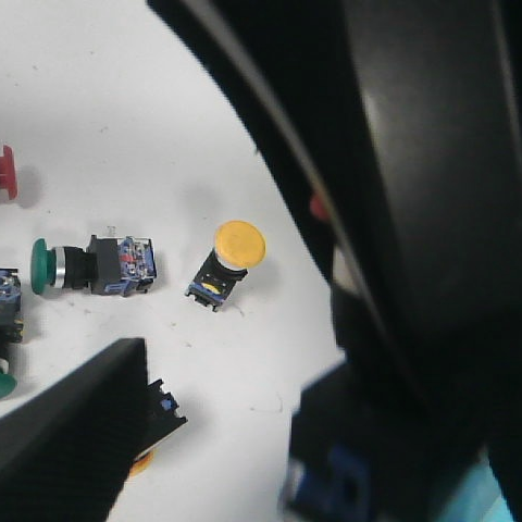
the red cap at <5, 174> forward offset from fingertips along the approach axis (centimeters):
27.1
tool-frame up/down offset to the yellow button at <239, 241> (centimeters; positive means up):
-5.5
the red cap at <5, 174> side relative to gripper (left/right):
left
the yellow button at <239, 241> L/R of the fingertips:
left
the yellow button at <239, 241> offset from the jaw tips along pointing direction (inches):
9.9
